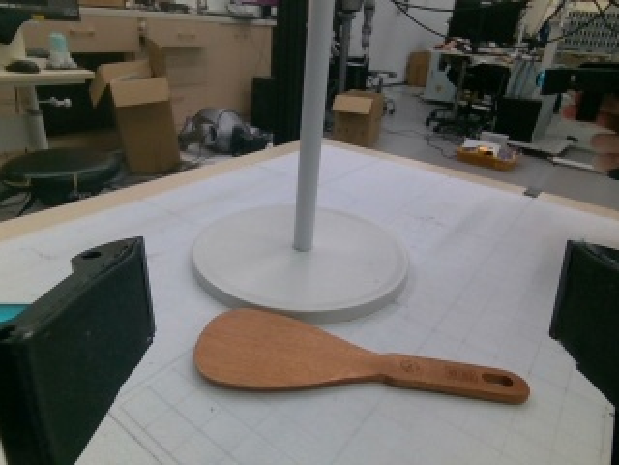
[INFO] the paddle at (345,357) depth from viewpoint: 28.5 cm
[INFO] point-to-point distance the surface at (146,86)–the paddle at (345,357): 216.3 cm
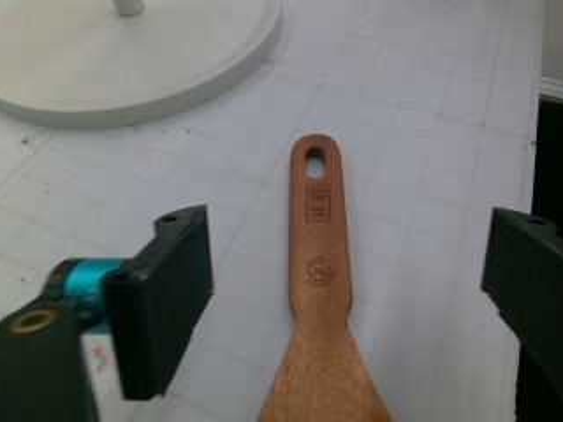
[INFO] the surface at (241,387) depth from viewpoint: 13.5 cm
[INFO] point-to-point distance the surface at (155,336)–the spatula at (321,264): 9.0 cm
